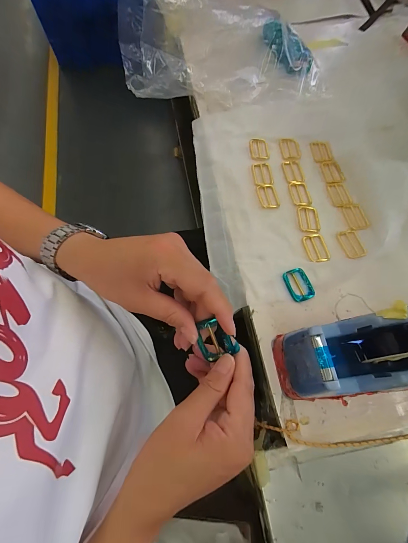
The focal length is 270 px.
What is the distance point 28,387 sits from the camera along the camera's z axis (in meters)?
0.200

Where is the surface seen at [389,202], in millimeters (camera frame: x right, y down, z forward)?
(278, -103, 405)

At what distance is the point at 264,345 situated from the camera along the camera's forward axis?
33.6 cm

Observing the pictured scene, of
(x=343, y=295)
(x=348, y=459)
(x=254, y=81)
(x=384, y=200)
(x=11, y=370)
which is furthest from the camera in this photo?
(x=254, y=81)

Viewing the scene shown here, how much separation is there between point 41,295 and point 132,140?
224.0 centimetres

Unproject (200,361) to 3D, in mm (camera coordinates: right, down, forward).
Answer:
(-4, 93, 277)

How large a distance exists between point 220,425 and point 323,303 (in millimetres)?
215

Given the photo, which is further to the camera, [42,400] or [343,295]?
[343,295]

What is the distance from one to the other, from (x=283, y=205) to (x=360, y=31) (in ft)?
1.746

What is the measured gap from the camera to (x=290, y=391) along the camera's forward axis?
295 mm

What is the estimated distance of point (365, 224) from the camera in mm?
404

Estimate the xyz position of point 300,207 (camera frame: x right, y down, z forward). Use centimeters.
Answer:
(14.7, -9.8, 41.3)

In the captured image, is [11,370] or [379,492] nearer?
[11,370]

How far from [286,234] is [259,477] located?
298mm

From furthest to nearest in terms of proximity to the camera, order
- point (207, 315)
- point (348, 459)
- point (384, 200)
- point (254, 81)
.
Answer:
point (254, 81), point (384, 200), point (348, 459), point (207, 315)

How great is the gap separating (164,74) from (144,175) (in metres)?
2.071

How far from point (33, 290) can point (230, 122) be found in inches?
16.21

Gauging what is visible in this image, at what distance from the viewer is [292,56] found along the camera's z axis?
0.500m

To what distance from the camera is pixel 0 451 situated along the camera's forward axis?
164mm

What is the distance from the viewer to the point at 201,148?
0.464 meters

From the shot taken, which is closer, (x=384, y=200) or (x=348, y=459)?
(x=348, y=459)

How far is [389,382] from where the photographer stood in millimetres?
253

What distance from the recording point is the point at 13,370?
195mm
